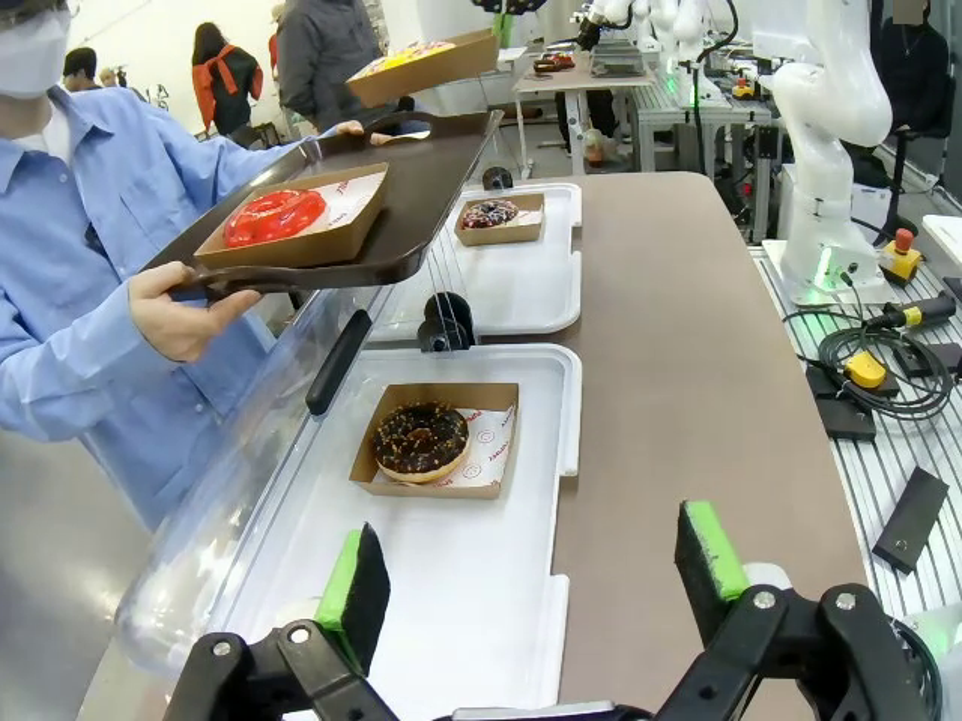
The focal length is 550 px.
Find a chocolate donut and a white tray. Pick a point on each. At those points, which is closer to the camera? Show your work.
Chocolate donut: pixel (423, 439), depth ≈ 51.2 cm
White tray: pixel (472, 637), depth ≈ 37.2 cm
Comparison: 37.2 < 51.2
Closer to the camera: white tray
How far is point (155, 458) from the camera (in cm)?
56.0
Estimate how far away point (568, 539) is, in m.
0.433
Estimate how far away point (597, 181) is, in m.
1.007
